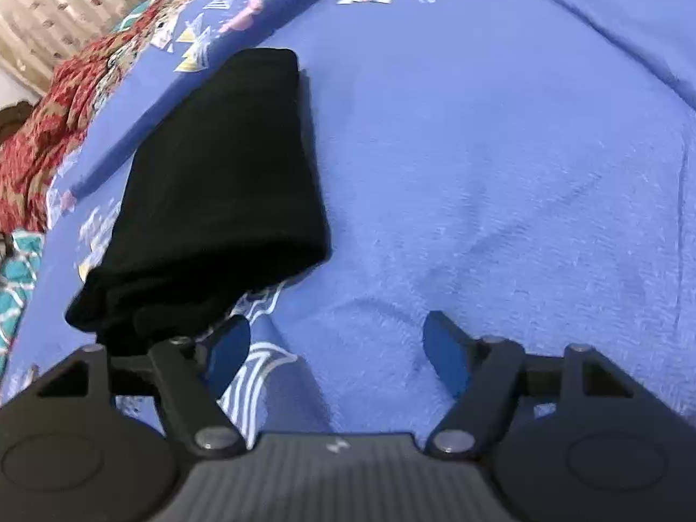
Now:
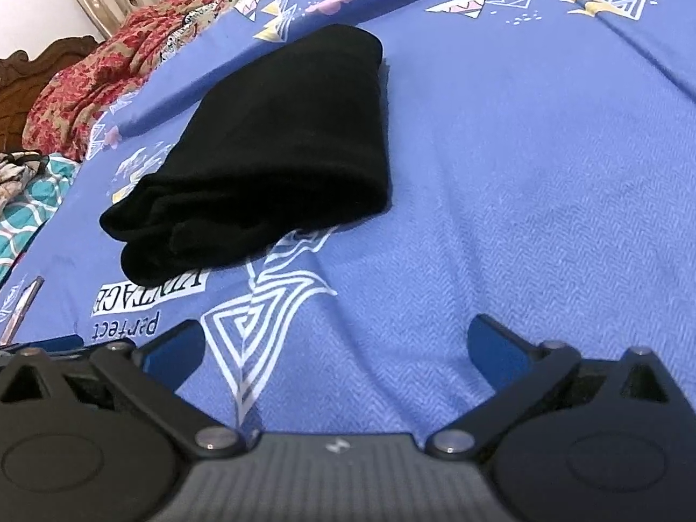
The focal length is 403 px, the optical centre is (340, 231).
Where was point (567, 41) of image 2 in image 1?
[487, 11]
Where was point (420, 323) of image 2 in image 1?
[381, 381]
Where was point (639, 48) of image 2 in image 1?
[567, 5]
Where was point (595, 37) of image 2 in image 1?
[516, 1]
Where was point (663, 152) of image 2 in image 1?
[611, 134]
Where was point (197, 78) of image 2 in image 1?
[131, 126]
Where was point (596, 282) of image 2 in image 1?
[552, 312]
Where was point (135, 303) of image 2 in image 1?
hidden
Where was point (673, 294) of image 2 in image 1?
[638, 310]
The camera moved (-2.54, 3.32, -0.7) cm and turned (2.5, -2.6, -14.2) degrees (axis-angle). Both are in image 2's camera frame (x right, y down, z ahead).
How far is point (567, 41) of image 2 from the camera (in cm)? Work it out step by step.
Match in image 1: (487, 11)
Lens distortion: too large to triangulate
Depth by eye ~ 25.2 cm
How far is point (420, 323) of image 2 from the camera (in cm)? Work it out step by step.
Match in image 1: (381, 381)
Lens distortion: too large to triangulate
Depth by eye ~ 15.8 cm
